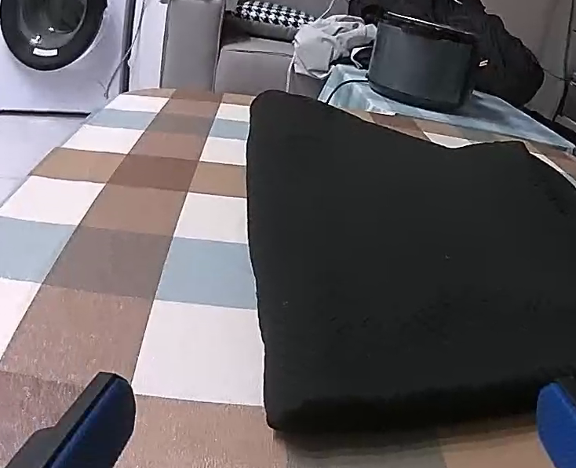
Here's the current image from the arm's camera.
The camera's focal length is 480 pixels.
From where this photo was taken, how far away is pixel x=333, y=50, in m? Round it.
Approximately 1.69m.
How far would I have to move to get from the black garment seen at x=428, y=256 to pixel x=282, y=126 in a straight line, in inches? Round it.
Estimated: 7in.
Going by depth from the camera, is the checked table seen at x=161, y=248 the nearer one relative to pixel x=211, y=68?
yep
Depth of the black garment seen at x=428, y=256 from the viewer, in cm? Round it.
Maybe 28cm.
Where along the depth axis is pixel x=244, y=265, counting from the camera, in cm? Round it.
About 29cm from the camera.
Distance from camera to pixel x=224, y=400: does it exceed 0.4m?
nope
